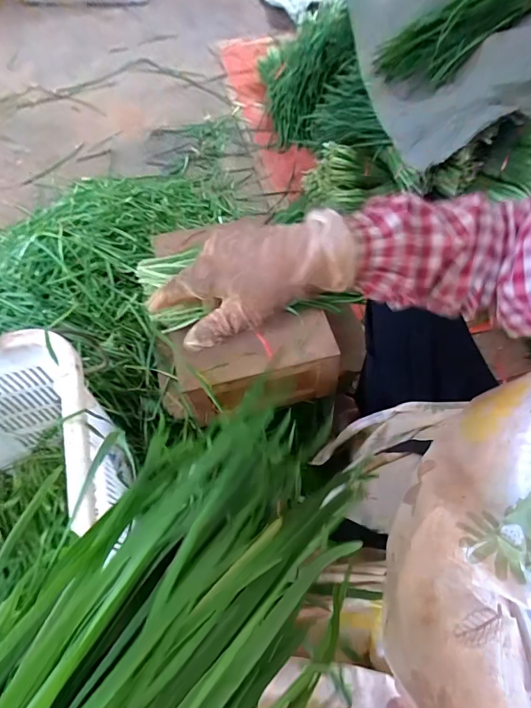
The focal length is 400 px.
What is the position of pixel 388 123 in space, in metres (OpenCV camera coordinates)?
(0.326, -0.577, 1.091)

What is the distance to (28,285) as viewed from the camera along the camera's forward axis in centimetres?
92.2

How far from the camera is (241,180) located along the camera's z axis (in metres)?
1.354

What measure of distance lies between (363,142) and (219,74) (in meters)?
0.816

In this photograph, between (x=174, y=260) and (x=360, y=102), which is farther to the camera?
(x=360, y=102)

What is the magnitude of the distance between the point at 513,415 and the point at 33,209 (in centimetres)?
144.7

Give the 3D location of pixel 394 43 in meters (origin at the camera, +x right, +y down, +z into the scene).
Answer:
(0.343, -0.778, 1.117)

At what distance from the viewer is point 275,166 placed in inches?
55.37

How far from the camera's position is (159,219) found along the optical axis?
1051mm

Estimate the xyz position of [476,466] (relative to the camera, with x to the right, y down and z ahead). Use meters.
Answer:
(0.150, 0.080, 0.257)

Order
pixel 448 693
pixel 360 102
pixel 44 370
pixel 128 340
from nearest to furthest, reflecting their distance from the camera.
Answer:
pixel 448 693
pixel 44 370
pixel 128 340
pixel 360 102

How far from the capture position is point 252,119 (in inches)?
59.06

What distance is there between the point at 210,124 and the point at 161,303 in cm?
139.6

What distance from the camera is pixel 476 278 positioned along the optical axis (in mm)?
310

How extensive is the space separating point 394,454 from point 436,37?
1082 mm

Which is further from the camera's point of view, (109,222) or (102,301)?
(109,222)

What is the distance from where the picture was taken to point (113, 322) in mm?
878

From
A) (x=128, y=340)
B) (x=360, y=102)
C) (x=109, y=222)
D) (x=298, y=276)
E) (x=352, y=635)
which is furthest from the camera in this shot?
(x=360, y=102)

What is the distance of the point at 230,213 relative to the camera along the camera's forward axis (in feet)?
4.132

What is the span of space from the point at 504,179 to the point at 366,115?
0.392m

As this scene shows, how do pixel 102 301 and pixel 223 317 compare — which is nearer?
pixel 223 317

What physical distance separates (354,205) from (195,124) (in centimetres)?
73.3

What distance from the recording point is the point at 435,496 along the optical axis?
24.2 centimetres
